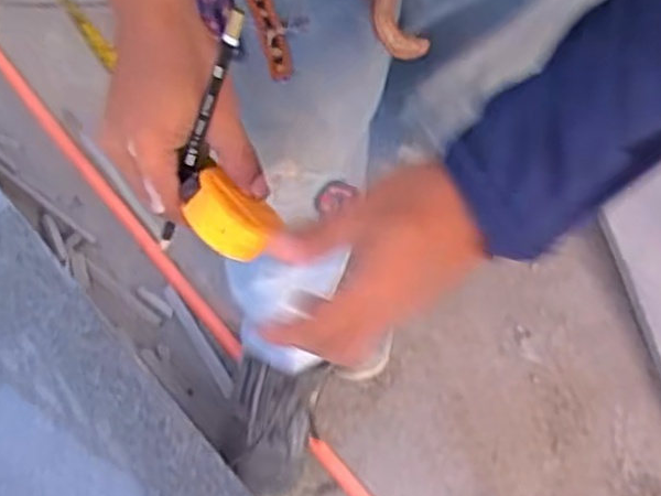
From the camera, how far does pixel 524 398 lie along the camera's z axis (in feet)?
3.815

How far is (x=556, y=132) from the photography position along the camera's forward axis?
0.423 m

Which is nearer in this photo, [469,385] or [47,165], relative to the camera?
[469,385]

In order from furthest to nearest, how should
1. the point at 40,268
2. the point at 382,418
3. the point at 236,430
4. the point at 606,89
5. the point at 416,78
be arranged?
the point at 382,418
the point at 236,430
the point at 40,268
the point at 416,78
the point at 606,89

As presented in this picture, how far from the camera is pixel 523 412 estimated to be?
1153 mm

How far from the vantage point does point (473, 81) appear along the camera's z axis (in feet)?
2.300

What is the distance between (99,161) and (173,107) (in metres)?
0.831

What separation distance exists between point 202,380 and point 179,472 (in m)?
0.313

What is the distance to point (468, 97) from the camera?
0.714 metres

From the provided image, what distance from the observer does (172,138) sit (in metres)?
0.480

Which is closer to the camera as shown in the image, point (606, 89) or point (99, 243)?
point (606, 89)

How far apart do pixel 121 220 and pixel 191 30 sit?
0.773 m

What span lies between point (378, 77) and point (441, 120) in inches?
4.75

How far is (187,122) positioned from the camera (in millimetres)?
483

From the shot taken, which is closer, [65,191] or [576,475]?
[576,475]

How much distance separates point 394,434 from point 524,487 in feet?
0.581

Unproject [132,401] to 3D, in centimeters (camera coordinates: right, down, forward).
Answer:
(-19.5, 15.1, 83.1)

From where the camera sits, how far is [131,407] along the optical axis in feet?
2.718

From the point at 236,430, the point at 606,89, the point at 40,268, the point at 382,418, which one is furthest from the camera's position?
the point at 382,418

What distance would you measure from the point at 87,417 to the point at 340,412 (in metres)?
0.395

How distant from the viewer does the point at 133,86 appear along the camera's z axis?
48.0 cm

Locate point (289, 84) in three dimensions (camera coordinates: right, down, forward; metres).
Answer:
(-0.029, -0.113, 0.589)

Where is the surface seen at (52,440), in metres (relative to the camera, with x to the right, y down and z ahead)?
(-0.267, 0.185, 0.809)
